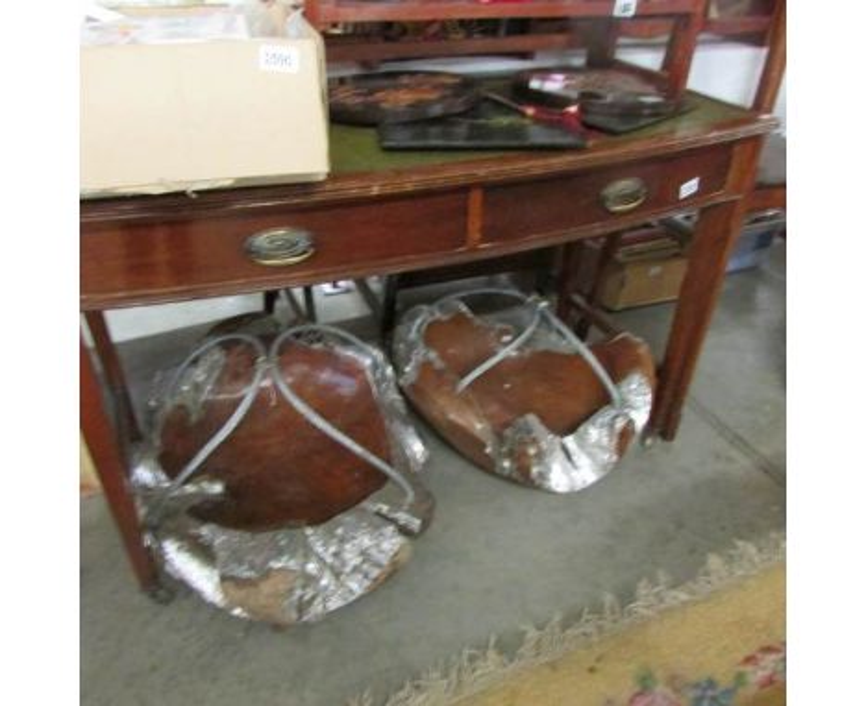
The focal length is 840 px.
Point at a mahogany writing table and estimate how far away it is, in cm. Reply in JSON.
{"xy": [413, 239], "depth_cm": 133.7}
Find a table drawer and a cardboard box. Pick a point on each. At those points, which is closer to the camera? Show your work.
Table drawer: pixel (234, 267), depth ≈ 125.2 cm
Cardboard box: pixel (202, 115), depth ≈ 106.7 cm
Comparison: 106.7 < 125.2
Answer: cardboard box
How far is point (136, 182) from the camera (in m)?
1.086
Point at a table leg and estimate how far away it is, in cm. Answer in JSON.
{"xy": [700, 289], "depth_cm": 179.2}
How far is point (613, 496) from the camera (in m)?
1.890
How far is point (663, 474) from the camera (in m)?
1.959
